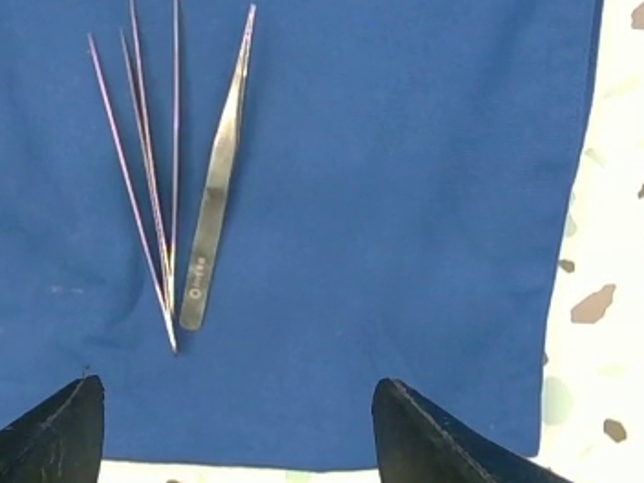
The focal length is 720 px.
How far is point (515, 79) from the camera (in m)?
0.277
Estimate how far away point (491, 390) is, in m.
0.312
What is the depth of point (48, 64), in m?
0.279
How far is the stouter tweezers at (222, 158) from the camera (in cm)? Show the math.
Physical size: about 13.3 cm
Opposite edges: (188, 330), (253, 5)
Apparent size = sqrt((253 - 188)^2 + (330 - 5)^2) = 331 px
Depth = focal length * physical size / apparent size = 720 * 13.3 / 331 = 28.9 cm
